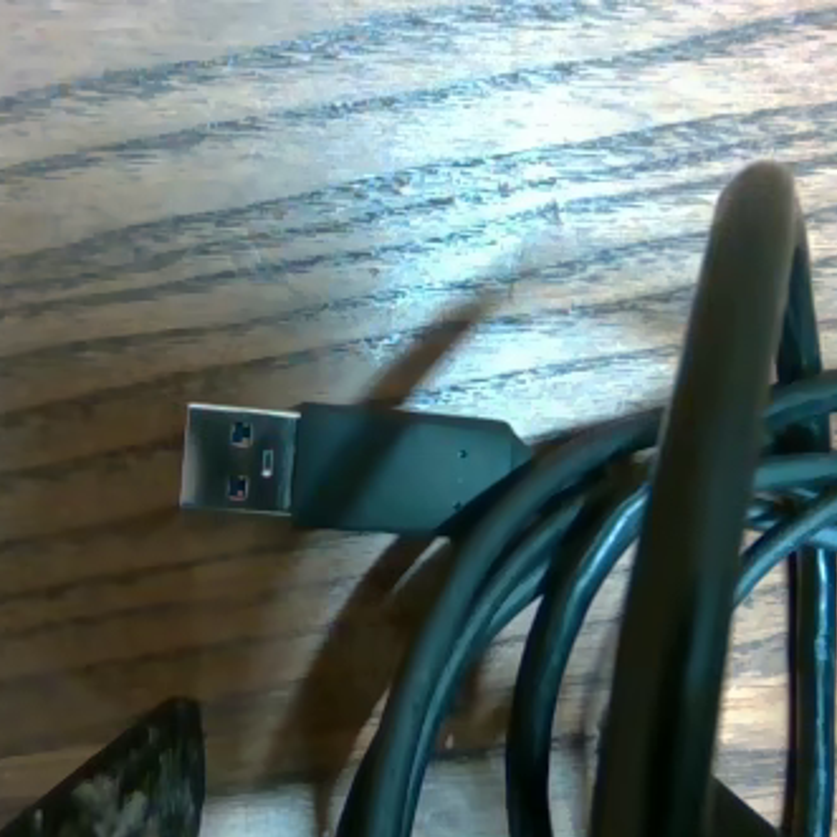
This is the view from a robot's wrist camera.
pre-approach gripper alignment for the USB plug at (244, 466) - Left 1.9 cm; up 2.8 cm.
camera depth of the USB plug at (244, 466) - 9.7 cm.
